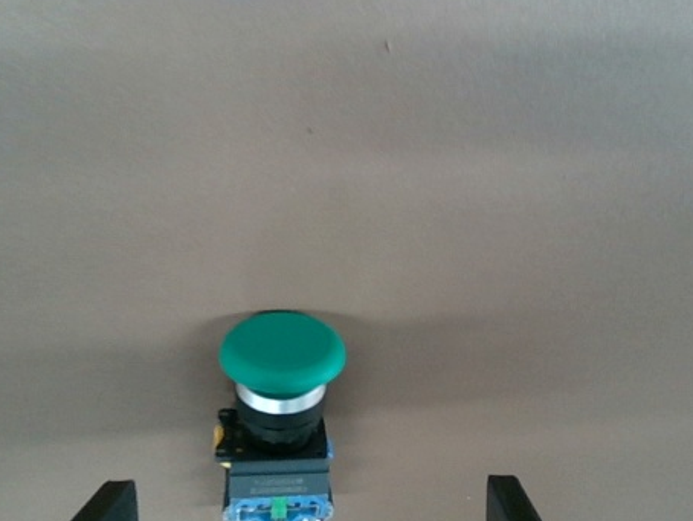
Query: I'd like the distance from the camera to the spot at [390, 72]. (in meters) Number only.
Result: 0.175
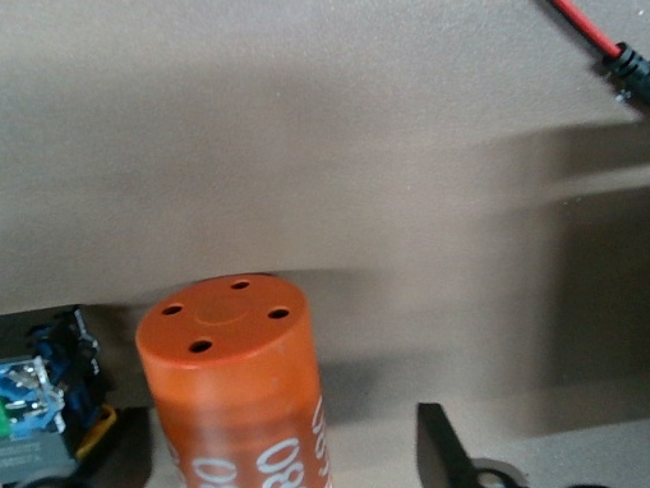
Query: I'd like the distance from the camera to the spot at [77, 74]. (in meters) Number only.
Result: 0.123
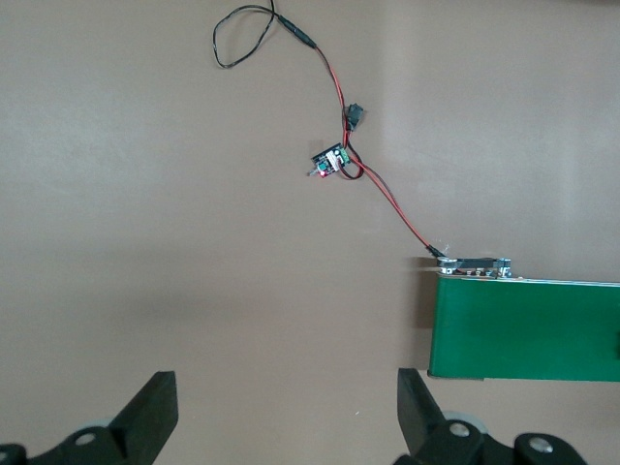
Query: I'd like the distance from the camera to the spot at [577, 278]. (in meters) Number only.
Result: 0.614
